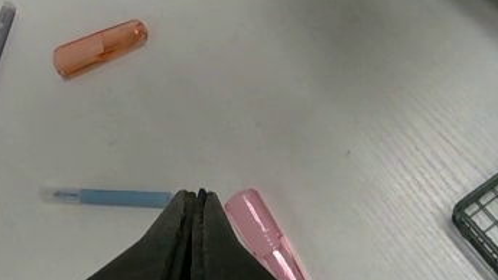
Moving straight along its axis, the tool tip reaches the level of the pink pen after 13 cm.
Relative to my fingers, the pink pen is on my right.
